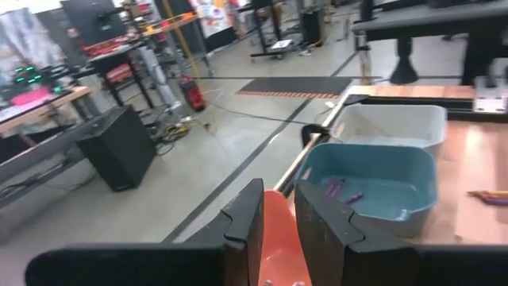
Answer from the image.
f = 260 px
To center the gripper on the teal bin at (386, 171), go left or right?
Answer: Relative to my fingers, the teal bin at (386, 171) is on my right.
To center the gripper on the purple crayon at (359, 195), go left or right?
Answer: Relative to my fingers, the purple crayon at (359, 195) is on my right.
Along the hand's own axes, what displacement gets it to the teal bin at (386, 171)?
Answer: Measured from the fingertips in the end effector's frame, the teal bin at (386, 171) lies 9.1 in to the right, 6.0 in down and 13.1 in forward.
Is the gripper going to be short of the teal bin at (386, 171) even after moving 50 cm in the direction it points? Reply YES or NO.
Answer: NO
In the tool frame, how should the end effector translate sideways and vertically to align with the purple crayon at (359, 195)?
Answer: The alignment correction needed for the purple crayon at (359, 195) in the gripper's frame is 6.9 in to the right and 7.5 in down.
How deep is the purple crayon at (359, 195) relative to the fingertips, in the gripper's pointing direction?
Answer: The fingertips would draw level with the purple crayon at (359, 195) after a forward move of 12.3 in.
